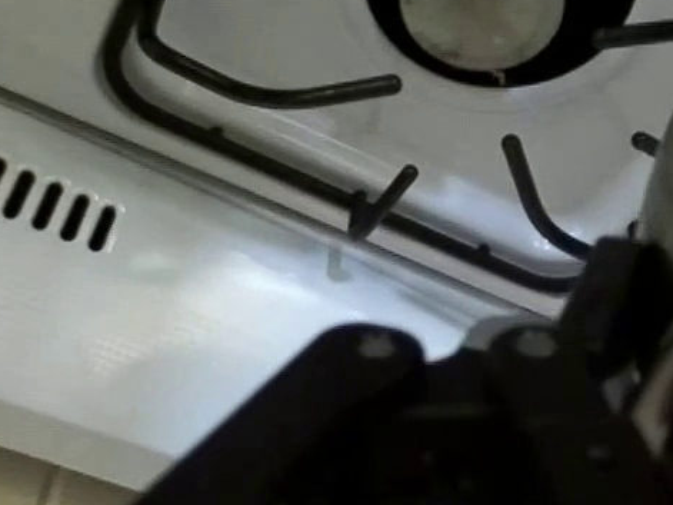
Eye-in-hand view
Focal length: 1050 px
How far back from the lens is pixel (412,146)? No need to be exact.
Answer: 426 mm.
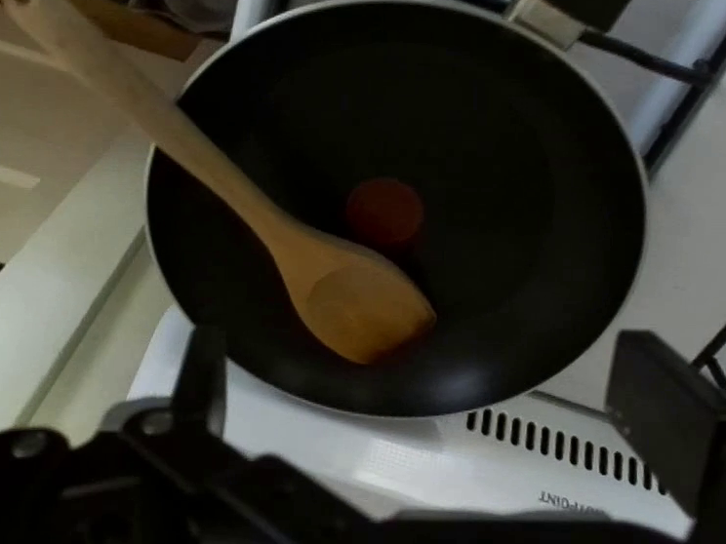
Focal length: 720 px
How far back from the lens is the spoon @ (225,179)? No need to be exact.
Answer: 364 mm.
